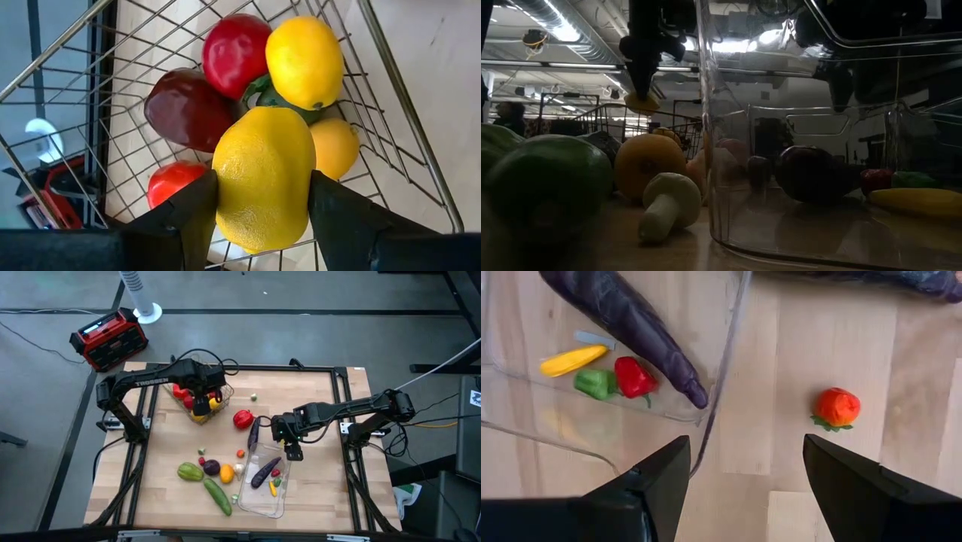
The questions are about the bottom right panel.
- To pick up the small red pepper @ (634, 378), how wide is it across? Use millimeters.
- 27 mm
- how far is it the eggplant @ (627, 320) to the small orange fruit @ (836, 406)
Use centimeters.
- 17.1 cm
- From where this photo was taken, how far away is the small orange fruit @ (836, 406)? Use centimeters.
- 18.6 cm
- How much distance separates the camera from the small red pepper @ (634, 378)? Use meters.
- 0.208 m
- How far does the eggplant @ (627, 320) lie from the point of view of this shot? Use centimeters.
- 18.4 cm
